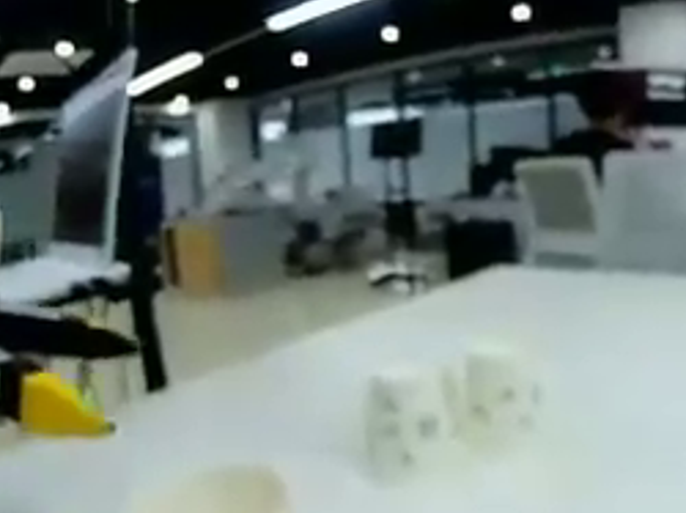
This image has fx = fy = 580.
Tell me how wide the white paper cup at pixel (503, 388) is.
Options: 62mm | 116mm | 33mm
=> 62mm
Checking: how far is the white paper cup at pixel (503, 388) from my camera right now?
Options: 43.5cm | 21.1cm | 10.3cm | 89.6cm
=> 43.5cm
